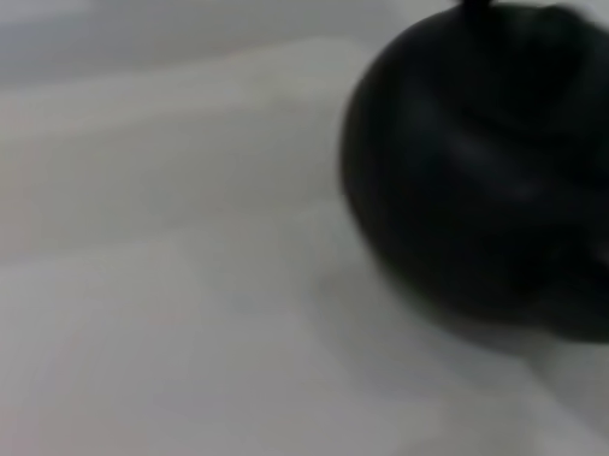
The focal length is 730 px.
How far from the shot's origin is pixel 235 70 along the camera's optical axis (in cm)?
37.8

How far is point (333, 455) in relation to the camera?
249 millimetres

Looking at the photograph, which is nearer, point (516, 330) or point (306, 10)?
point (516, 330)

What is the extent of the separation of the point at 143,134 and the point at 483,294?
18.1 cm

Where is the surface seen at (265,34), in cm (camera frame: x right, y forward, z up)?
(-2.1, 40.1, 10.6)

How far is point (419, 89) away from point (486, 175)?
0.039 m

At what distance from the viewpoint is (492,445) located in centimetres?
25.6

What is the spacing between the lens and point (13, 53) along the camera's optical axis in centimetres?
37.1

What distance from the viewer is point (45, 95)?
0.353 meters

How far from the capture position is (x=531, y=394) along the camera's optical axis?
0.886 ft

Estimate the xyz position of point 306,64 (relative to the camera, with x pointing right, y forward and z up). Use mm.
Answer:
(1, 386, 86)

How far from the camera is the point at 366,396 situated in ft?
0.867

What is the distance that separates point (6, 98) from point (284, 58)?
0.140m

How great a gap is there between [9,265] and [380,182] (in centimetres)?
15.2

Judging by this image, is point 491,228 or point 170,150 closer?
point 491,228

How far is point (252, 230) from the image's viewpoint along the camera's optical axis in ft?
1.014

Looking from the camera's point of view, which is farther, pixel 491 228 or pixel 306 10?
pixel 306 10

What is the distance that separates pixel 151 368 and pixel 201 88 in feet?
0.520

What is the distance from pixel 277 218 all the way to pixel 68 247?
0.087m

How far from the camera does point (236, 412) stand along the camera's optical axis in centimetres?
25.7

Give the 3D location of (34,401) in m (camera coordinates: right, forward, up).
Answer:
(-0.094, 0.254, -0.061)
